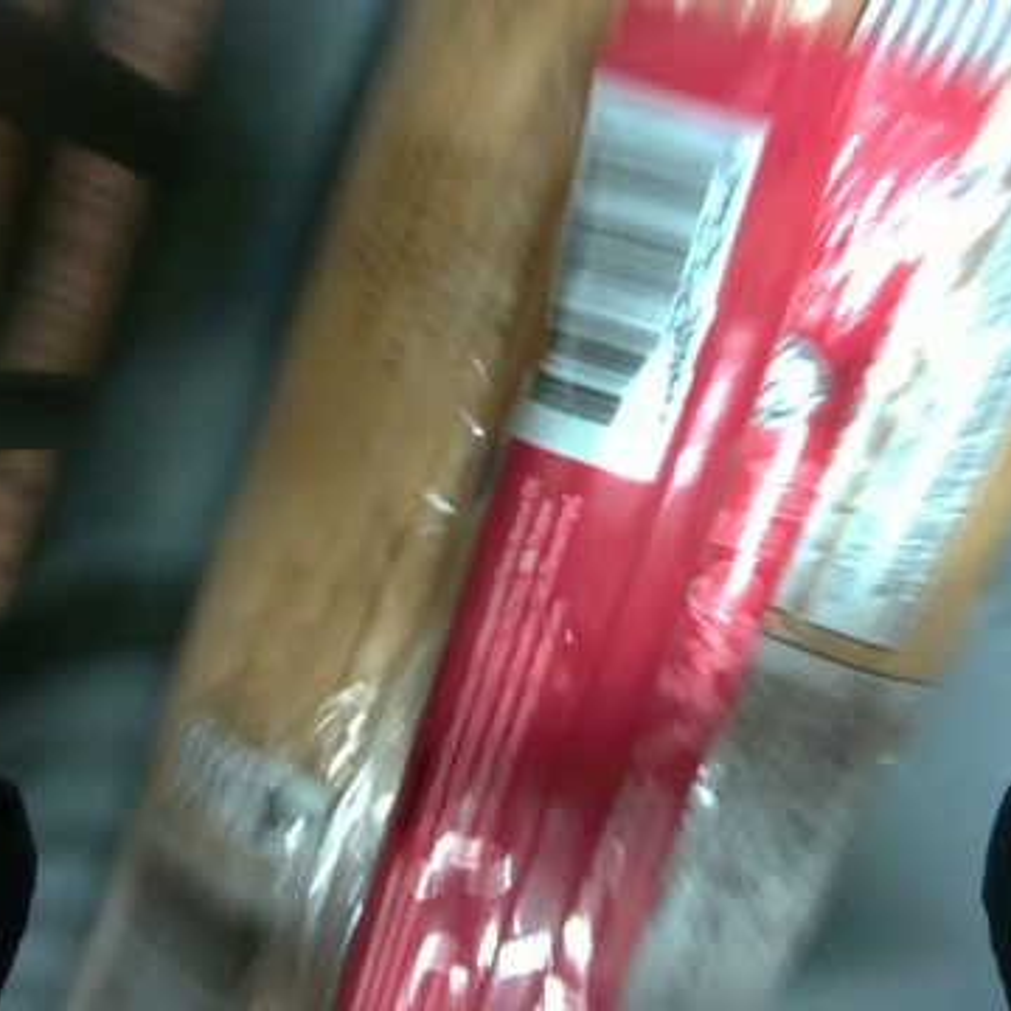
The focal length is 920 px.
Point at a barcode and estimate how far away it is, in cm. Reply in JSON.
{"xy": [672, 153], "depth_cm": 8.4}
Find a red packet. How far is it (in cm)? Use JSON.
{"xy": [714, 108], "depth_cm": 8.3}
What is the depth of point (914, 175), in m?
0.084
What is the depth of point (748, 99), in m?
0.083
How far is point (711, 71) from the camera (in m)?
0.083
